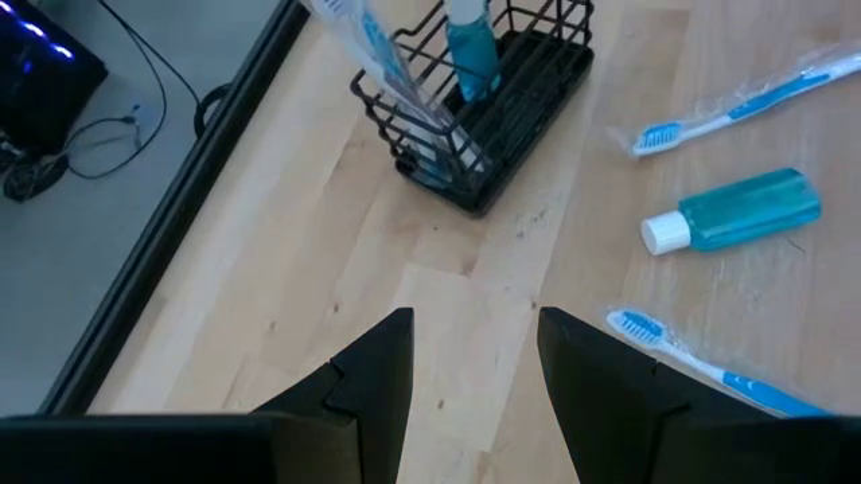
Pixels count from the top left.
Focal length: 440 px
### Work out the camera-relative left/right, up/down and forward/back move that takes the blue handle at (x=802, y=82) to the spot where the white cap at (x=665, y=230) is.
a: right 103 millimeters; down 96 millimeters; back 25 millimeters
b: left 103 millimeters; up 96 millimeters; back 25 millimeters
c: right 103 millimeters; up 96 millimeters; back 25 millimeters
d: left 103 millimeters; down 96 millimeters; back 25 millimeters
d

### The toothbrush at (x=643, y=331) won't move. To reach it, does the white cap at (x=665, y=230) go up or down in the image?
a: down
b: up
a

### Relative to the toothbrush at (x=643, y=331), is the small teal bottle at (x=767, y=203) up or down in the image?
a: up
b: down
a

